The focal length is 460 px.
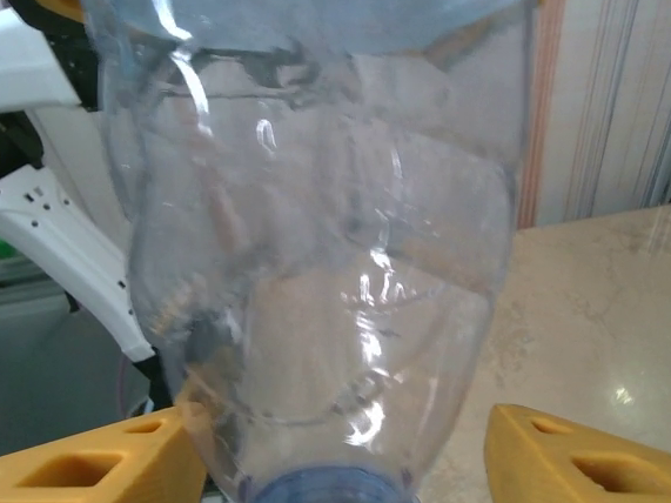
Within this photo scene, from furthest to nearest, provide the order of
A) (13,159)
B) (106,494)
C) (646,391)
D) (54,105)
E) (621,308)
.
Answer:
(621,308) > (646,391) > (13,159) > (54,105) > (106,494)

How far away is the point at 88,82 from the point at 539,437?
0.284 m

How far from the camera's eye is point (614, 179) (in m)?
0.778

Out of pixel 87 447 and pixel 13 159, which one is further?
pixel 13 159

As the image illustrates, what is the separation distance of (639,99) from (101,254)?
76.8 centimetres

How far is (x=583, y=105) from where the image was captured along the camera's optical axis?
69.9cm

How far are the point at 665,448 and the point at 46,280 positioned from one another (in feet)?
3.030

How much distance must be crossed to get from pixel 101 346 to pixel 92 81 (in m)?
0.509

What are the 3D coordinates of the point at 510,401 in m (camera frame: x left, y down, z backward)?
(-0.195, 0.167, -0.507)

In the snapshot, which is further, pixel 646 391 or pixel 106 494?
pixel 646 391

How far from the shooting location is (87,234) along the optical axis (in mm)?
415

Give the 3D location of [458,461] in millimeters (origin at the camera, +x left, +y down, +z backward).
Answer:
(-126, 213, -463)

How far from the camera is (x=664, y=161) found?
0.756 m

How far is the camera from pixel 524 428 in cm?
7.8

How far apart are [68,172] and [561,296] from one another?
703 mm

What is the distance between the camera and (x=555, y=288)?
632mm

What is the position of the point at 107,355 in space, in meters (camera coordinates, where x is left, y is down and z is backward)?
(0.321, 0.146, -0.651)

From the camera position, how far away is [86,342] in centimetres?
67.7

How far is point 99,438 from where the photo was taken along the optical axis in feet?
0.249

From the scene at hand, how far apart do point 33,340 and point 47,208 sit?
0.402 meters

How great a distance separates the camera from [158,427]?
0.267 feet

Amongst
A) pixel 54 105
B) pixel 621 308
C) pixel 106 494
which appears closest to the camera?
pixel 106 494
